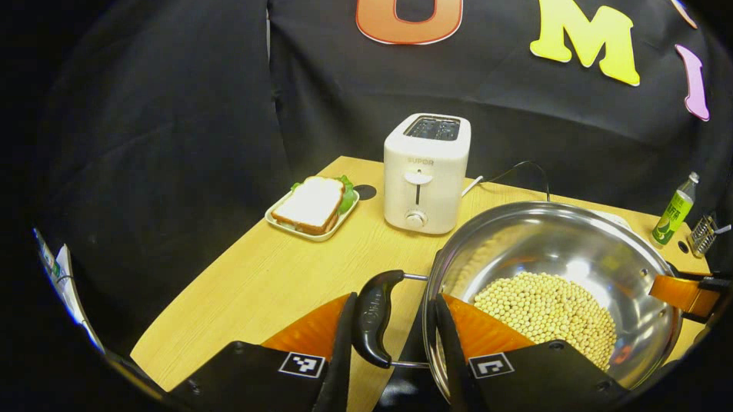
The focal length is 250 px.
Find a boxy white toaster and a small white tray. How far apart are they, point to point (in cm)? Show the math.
Boxy white toaster: at (428, 144), depth ≈ 30.4 cm
Small white tray: at (284, 227), depth ≈ 33.6 cm
Gap across the image ≈ 24.6 cm
Depth gap = 33.6 - 30.4 = 3.2 cm
Distance = √(gap across the image² + depth gap²) = √(24.6² + 3.2²) = 24.8 cm
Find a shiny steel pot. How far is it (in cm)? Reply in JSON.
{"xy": [538, 237], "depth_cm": 23.8}
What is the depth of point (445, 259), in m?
0.174
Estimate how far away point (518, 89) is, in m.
0.496
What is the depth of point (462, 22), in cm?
42.9
